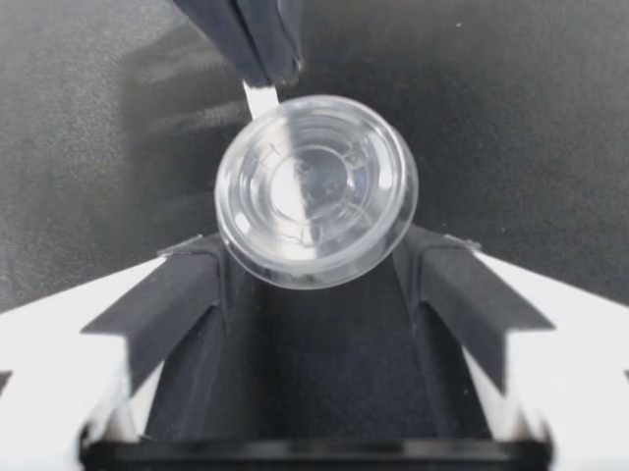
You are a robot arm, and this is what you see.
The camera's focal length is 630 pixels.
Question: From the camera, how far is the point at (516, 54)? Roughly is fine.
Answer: 17 cm

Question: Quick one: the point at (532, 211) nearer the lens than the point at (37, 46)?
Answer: yes

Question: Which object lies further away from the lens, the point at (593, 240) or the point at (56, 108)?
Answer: the point at (56, 108)

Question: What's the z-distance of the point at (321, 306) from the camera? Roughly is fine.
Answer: 16 cm

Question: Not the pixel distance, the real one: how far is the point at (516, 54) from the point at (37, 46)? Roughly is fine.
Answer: 16 cm

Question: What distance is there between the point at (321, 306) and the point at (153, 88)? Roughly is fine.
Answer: 9 cm

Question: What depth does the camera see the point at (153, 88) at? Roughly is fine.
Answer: 20 cm

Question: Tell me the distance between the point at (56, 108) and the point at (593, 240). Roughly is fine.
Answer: 17 cm

